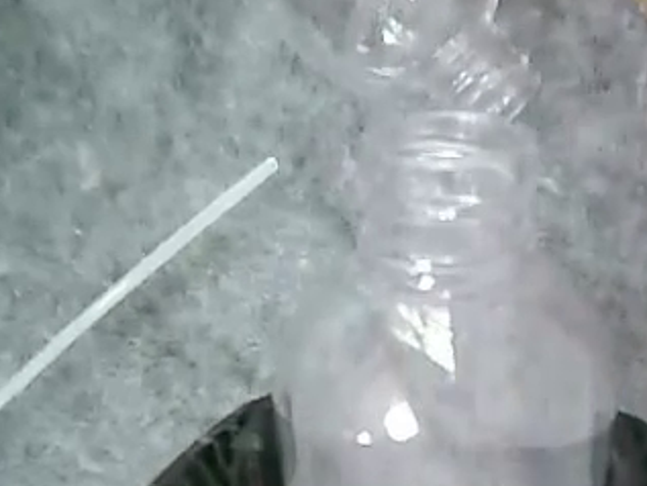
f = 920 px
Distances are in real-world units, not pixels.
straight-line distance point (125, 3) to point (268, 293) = 6.8cm
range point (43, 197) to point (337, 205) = 6.3cm
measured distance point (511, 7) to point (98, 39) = 8.8cm
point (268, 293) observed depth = 21.2cm
